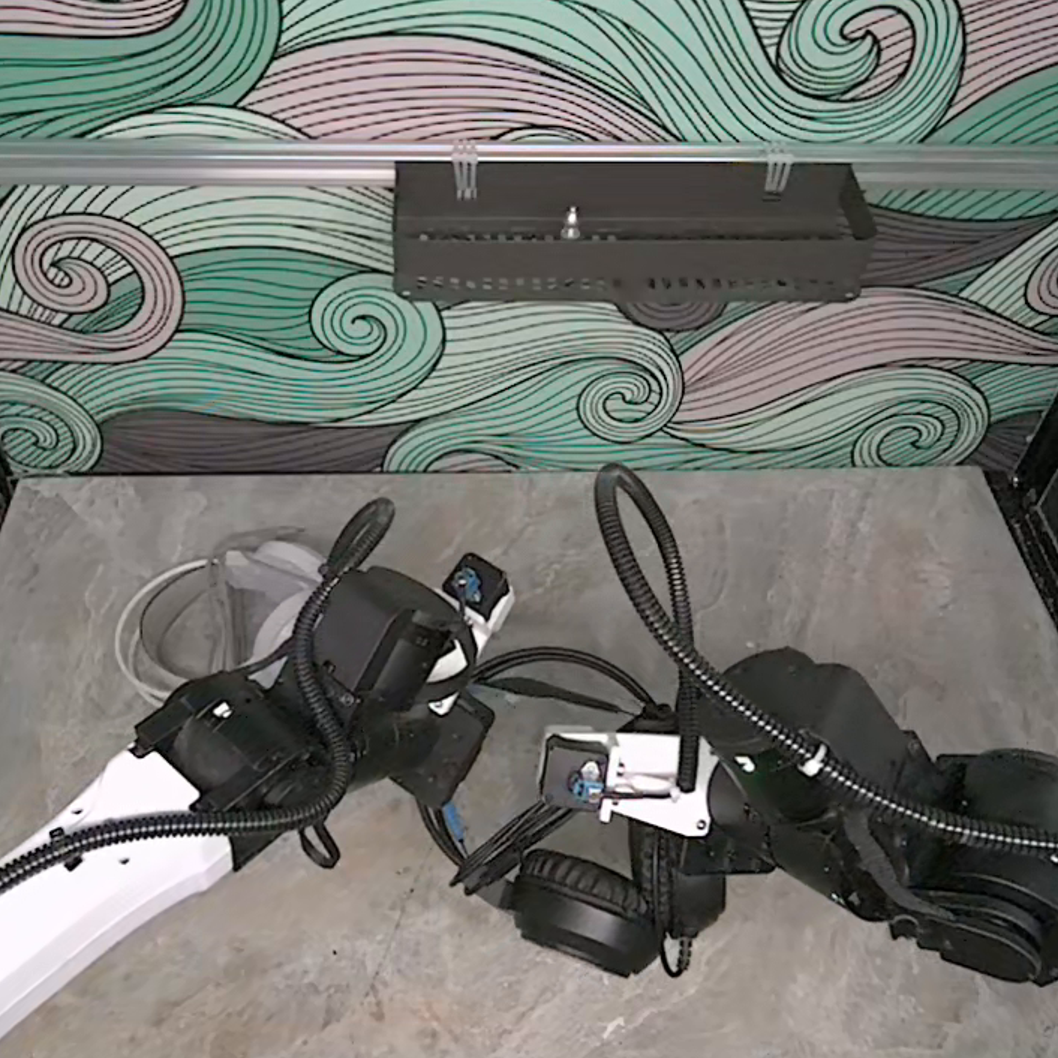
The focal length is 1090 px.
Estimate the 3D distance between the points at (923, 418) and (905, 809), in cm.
94.0
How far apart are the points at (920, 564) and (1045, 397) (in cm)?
24.3
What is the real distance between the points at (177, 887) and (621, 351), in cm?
84.6
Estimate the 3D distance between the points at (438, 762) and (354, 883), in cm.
31.3
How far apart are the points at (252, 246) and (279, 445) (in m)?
0.242
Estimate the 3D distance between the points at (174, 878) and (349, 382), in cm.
77.9
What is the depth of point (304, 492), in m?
1.241
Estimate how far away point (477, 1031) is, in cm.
85.2
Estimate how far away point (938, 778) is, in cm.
47.6
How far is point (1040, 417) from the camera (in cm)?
123.0
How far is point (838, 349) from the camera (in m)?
1.171
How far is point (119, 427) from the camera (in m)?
1.226
